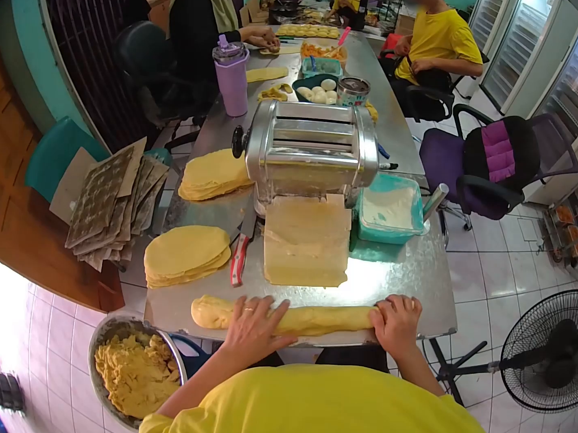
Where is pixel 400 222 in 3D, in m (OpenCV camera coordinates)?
(0.258, 0.012, 0.541)

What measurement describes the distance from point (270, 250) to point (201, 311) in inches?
7.34

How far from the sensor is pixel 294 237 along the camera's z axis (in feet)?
1.64

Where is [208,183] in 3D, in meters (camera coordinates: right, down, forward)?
(-0.192, -0.077, 0.573)

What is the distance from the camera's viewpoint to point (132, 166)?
0.77 metres

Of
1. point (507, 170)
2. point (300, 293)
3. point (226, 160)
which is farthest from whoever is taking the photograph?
point (507, 170)

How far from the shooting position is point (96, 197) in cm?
70.6

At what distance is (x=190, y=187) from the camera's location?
1.895ft

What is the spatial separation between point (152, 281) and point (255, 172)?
32.7 centimetres

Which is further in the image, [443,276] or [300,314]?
[443,276]

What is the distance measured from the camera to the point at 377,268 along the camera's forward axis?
516 mm

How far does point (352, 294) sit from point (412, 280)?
0.14 metres

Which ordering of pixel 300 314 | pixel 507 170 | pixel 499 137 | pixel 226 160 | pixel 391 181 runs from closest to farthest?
pixel 300 314
pixel 391 181
pixel 226 160
pixel 507 170
pixel 499 137

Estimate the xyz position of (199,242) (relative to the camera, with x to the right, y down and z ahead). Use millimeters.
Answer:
(-187, 54, 495)

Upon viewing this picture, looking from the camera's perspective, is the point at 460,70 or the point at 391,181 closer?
the point at 391,181

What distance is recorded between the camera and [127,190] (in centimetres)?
70.4

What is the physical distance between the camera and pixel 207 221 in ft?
1.85

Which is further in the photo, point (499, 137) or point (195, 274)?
point (499, 137)

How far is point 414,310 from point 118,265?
1.31 metres

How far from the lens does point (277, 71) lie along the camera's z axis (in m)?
0.91

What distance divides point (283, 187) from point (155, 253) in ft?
1.03

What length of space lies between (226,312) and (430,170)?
95.1 centimetres

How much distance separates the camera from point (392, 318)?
1.311 ft
